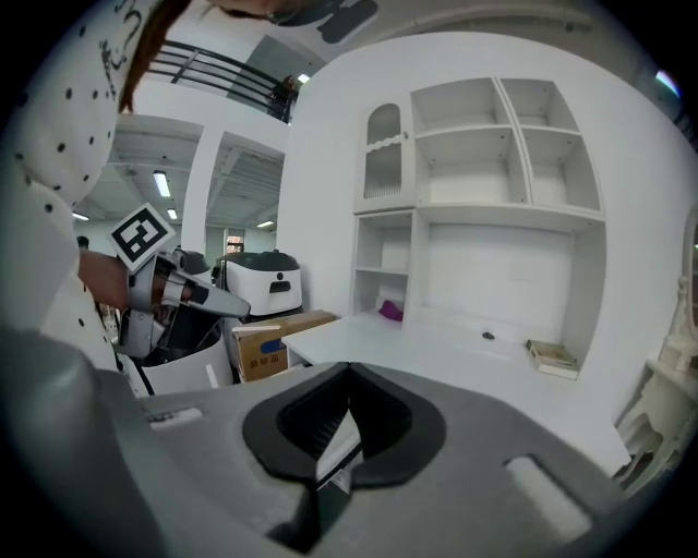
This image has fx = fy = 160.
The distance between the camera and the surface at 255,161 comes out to 1.98 m.
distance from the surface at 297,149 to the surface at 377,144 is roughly 1.38 m
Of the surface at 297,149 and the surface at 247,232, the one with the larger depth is the surface at 247,232.
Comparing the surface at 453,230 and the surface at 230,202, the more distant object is the surface at 230,202.
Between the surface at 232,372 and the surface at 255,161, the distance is 2.73 m.
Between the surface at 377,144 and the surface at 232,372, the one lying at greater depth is the surface at 232,372.
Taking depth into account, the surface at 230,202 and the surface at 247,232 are 1.37 m apart.
